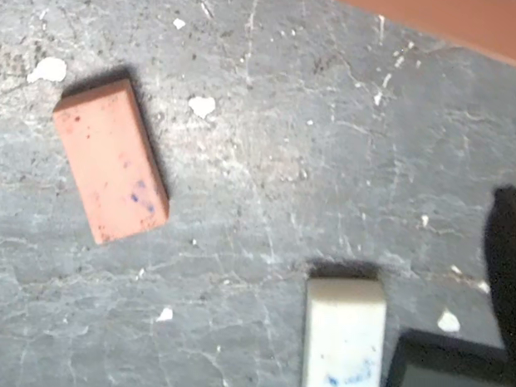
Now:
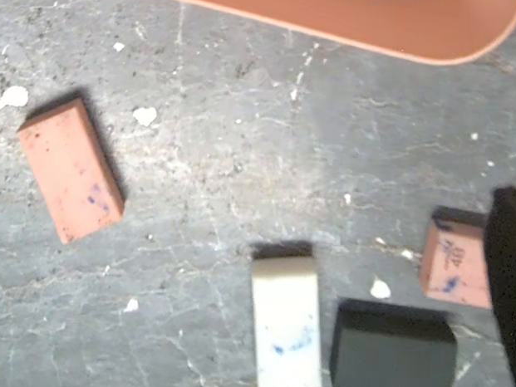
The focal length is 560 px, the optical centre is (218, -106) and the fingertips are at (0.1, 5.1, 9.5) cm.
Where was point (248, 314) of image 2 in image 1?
[297, 336]
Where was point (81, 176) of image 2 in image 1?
[125, 170]
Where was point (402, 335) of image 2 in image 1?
[469, 375]
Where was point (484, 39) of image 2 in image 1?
out of view
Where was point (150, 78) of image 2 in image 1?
[213, 64]
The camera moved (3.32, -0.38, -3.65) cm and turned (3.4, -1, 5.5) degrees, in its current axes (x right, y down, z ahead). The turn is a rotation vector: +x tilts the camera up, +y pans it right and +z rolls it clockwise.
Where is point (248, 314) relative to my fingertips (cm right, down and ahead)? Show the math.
Same point in image 1: (297, 336)
Lens distortion: small
Without the rotation = (297, 336) rotated by (-3.4, 1, -5.5) degrees = (357, 383)
Disparity in x = 357 − 248 = 109 px
Pixels from centre = 357 − 218 = 139 px
Depth = (focal length × move right − pixels from centre × move ahead) / disparity = (560 × 3.32 − 139 × (-3.65)) / 109 = (1859.2 − (-507.35)) / 109 = 2366.55 / 109 = 21.7 cm
Right of the camera ≈ 1.2 cm
Down from the camera ≈ 15.2 cm
From the fingertips = (right, down, depth) − fingertips = (1.2, 15.2, 21.7) − (0.1, 5.1, 9.5) = (1.1, 10.1, 12.2) cm
Is that point where the fingertips would close? no
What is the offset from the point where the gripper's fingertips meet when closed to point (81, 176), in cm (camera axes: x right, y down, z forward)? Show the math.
Same point in image 1: (125, 170)
Lens distortion: small
Without the rotation = (125, 170) rotated by (-3.4, 1, -5.5) degrees = (161, 219)
Disparity in x = 161 − 81 = 80 px
Pixels from centre = 161 − 218 = -57 px
Depth = (focal length × move right − pixels from centre × move ahead) / disparity = (560 × 3.32 − (-57) × (-3.65)) / 80 = (1859.2 − 208.05) / 80 = 1651.15 / 80 = 20.6 cm
Right of the camera ≈ -5.0 cm
Down from the camera ≈ 9.7 cm
From the fingertips = (right, down, depth) − fingertips = (-5.0, 9.7, 20.6) − (0.1, 5.1, 9.5) = (-5.1, 4.6, 11.1) cm
Is that point where the fingertips would close? no
